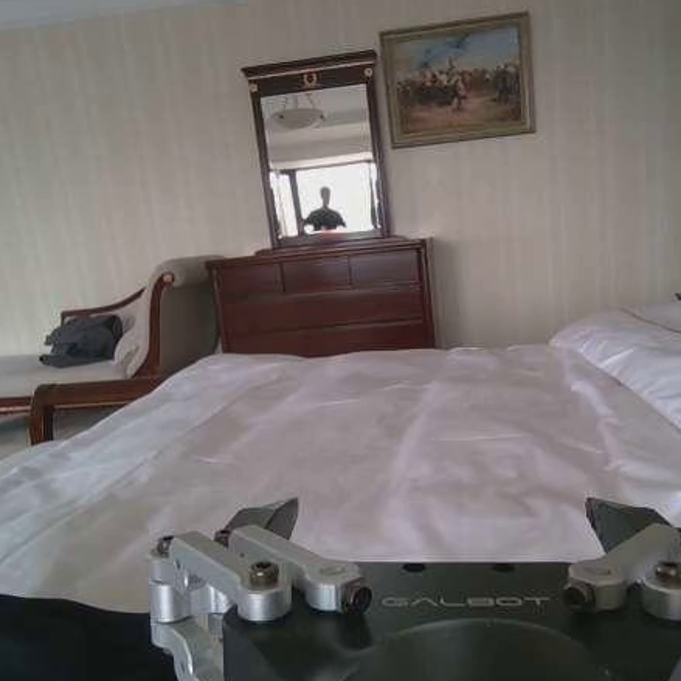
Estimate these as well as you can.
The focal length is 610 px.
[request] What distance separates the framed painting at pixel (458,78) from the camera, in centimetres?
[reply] The range from the camera to the framed painting at pixel (458,78) is 328.9 centimetres.
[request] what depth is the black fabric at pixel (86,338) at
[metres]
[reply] The estimated depth of the black fabric at pixel (86,338) from the camera is 3.256 metres.
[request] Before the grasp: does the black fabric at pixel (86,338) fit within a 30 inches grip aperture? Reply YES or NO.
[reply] YES.
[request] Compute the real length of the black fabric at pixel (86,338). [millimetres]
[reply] The physical length of the black fabric at pixel (86,338) comes to roughly 398 millimetres.
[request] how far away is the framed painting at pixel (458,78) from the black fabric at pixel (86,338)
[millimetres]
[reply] Straight-line distance, the black fabric at pixel (86,338) to the framed painting at pixel (458,78): 2462 millimetres.
